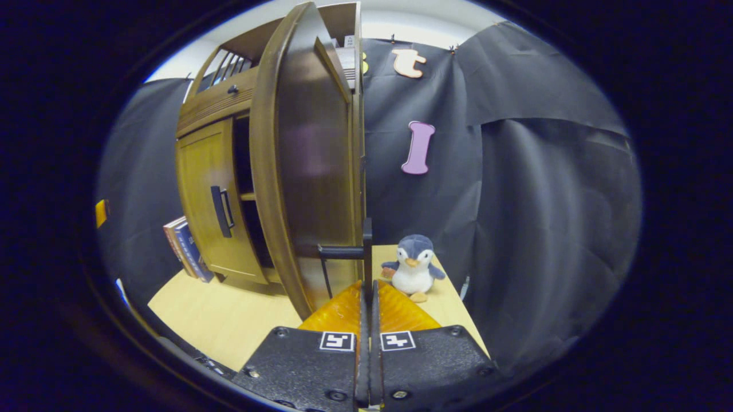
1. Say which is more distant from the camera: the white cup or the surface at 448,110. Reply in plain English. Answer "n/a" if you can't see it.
n/a
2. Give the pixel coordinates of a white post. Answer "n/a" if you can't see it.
n/a
